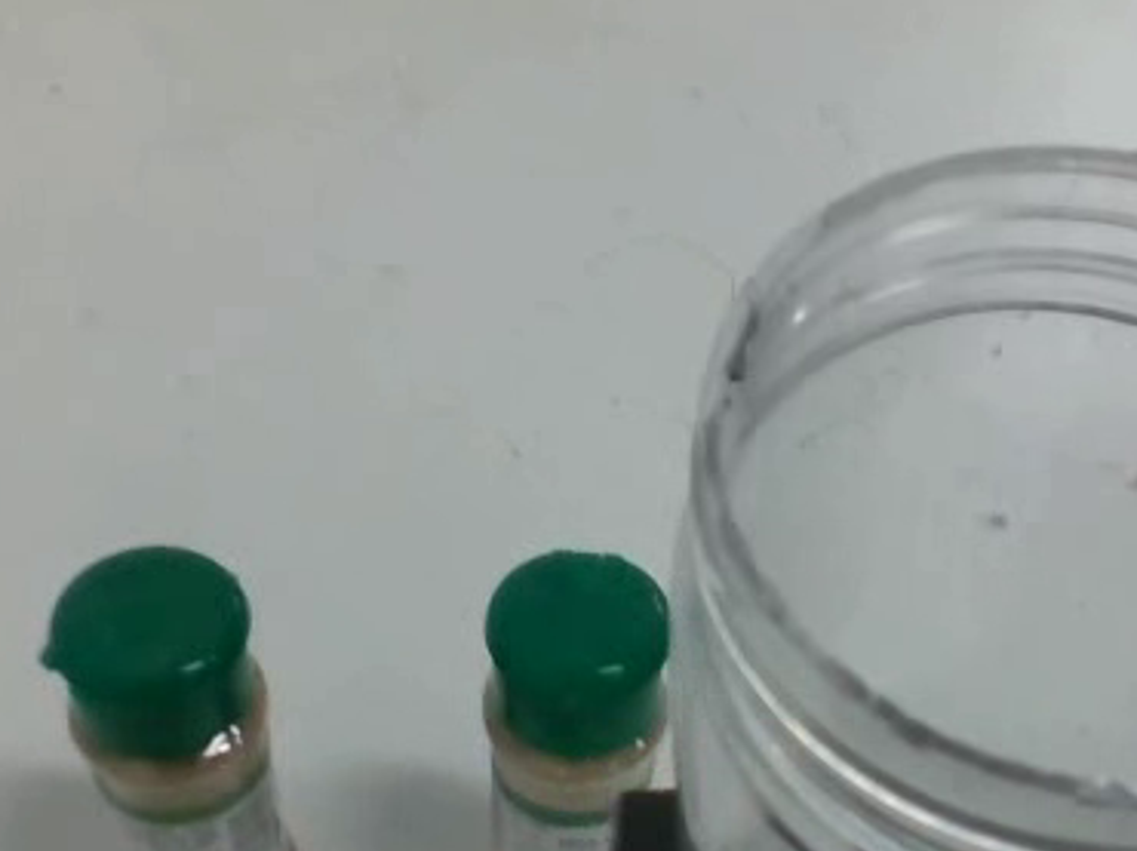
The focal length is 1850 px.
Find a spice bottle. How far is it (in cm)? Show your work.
Position in the image: (149, 625)
Edge pixels: (95, 780), (269, 719)
Apparent size = sqrt((269 - 95)**2 + (780 - 719)**2) = 184 px
Physical size ~ 3.5 cm
Distance = focal length * physical size / apparent size = 1850 * 3.5 / 184 = 35.2 cm
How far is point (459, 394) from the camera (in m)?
0.53
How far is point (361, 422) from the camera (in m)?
0.52
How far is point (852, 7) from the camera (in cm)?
65.3
